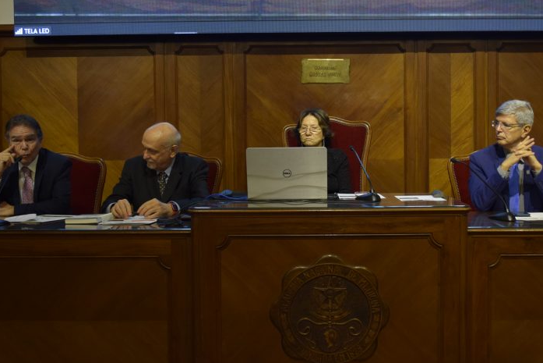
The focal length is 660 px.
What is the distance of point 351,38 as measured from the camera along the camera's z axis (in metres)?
4.53

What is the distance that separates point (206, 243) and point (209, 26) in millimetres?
2429

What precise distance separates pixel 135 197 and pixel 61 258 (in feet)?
3.36

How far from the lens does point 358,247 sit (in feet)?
7.74

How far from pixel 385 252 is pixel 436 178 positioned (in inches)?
92.4

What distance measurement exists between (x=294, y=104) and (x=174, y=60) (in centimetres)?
89

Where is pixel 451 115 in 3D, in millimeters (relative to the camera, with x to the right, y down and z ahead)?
(1253, -455, 4542)

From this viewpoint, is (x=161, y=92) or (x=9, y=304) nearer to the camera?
(x=9, y=304)

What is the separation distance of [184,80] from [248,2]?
0.71 meters

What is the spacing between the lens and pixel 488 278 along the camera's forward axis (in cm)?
237

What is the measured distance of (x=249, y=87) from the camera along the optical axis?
4640 mm

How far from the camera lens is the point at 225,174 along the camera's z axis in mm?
4667

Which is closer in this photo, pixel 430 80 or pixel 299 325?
pixel 299 325

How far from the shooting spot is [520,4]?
432 cm

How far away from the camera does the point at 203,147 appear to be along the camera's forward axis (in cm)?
469

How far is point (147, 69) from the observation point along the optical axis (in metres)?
4.68

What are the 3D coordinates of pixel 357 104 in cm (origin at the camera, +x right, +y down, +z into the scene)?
(60, -54, 458)

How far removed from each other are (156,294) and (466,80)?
291cm

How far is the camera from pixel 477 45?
4471mm

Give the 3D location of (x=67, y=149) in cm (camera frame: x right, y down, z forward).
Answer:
(-144, -23, 478)
